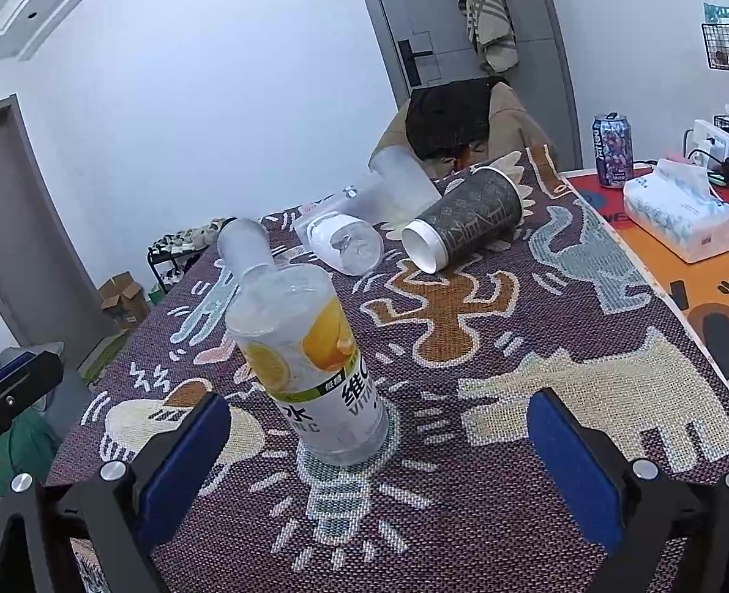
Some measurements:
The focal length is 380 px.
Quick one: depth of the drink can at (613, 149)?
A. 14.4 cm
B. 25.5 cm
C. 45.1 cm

C.

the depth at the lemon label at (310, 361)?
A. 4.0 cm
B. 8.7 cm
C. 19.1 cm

C.

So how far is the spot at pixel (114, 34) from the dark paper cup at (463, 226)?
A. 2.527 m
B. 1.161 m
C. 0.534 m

A.

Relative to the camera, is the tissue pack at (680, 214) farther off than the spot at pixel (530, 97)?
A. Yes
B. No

B.

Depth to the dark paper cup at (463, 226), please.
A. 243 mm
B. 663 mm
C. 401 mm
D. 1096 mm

C.

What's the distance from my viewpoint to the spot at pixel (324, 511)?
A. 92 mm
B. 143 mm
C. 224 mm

C.

